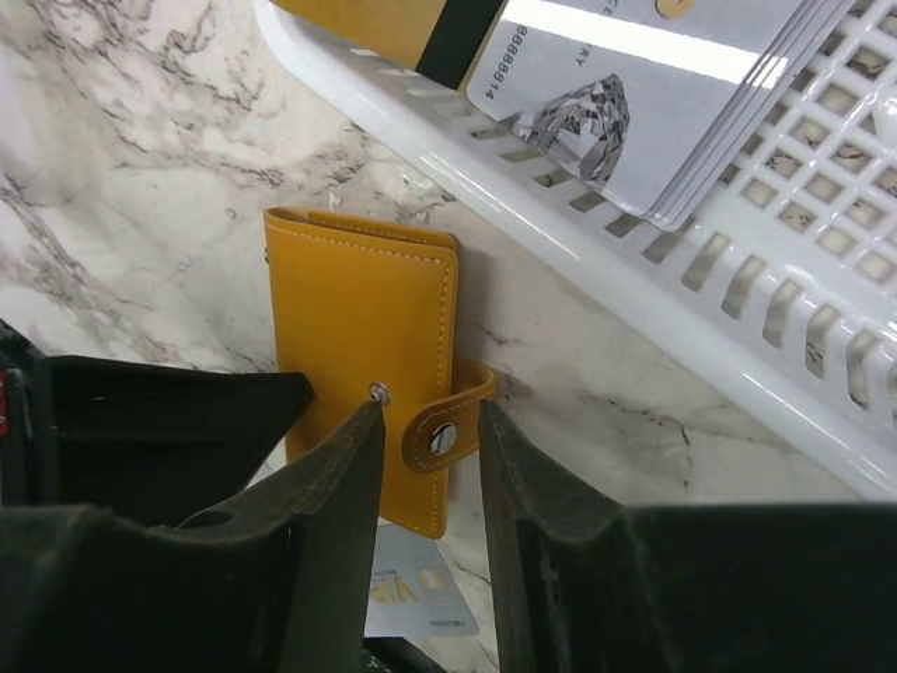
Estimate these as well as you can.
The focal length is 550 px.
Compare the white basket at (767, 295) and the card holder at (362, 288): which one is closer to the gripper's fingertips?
The card holder
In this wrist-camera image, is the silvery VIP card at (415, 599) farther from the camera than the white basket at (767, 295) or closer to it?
Farther
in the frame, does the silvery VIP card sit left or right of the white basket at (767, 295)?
Left
